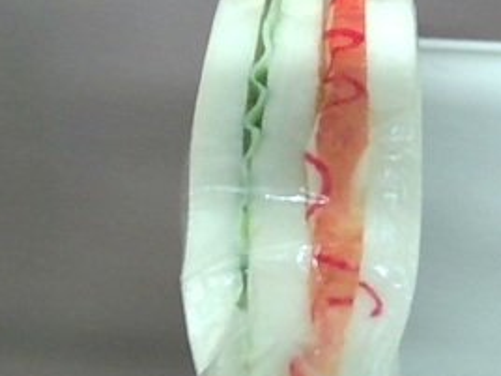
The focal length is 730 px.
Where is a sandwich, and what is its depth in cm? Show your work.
Position in the image: (305, 221)
Endpoints: (181, 277), (413, 292)
Span in pixels = sqrt((413 - 181)^2 + (292 - 277)^2) = 232 px
Real span: about 4.3 cm
Distance = focal length * real span / span in pixels = 730 * 4.3 / 232 = 13.5 cm
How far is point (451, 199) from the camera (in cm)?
29.8
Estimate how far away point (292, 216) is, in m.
0.135
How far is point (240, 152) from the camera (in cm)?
14.2
